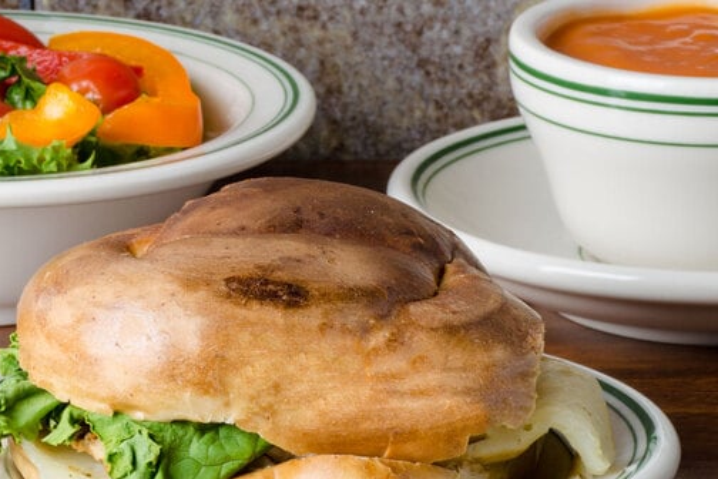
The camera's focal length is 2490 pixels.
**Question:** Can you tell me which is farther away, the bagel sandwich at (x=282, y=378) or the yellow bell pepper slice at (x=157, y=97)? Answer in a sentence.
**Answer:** Comparing the bagel sandwich at (x=282, y=378) with the yellow bell pepper slice at (x=157, y=97), the object at greater depth is the yellow bell pepper slice.

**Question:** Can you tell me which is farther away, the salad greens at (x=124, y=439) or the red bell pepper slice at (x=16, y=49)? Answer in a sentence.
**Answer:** Comparing the salad greens at (x=124, y=439) with the red bell pepper slice at (x=16, y=49), the object at greater depth is the red bell pepper slice.

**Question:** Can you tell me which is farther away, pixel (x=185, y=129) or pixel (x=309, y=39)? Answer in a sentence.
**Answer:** Comparing pixel (x=185, y=129) with pixel (x=309, y=39), the object at greater depth is pixel (x=309, y=39).

